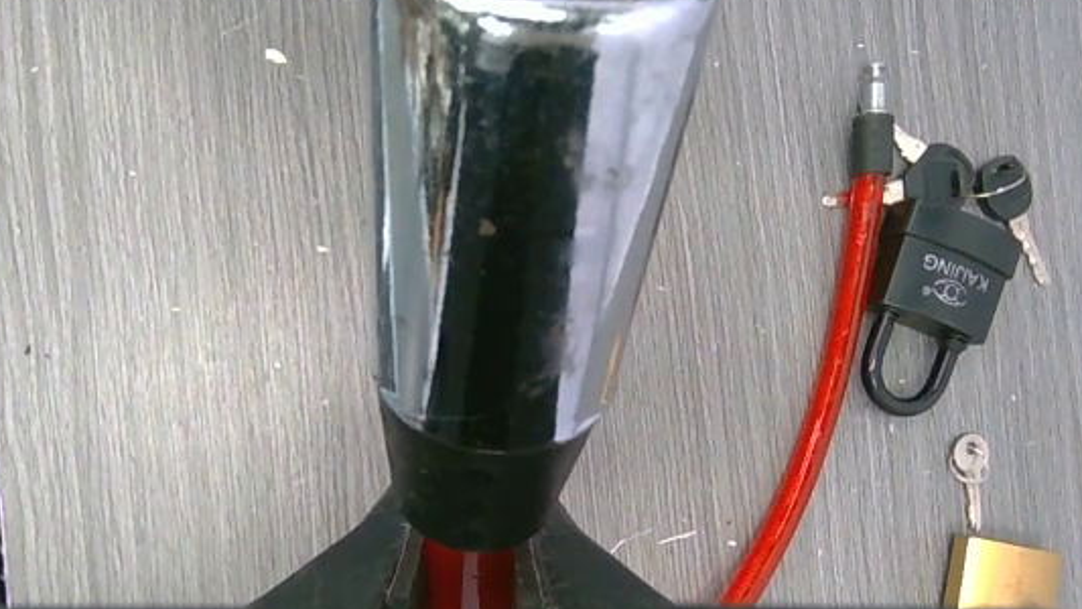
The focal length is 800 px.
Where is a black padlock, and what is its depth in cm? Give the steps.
Position in the image: (947, 262)
Endpoints: (879, 406), (964, 212)
Size in the image = sqrt((964 - 879)^2 + (406 - 212)^2) = 212 px
Real size: about 8.8 cm
Distance = focal length * real size / size in the image = 800 * 8.8 / 212 = 33.2 cm
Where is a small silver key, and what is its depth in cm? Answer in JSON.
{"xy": [969, 457], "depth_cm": 35.8}
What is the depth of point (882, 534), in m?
0.35
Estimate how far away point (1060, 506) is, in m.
0.37
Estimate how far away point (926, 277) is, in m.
0.33
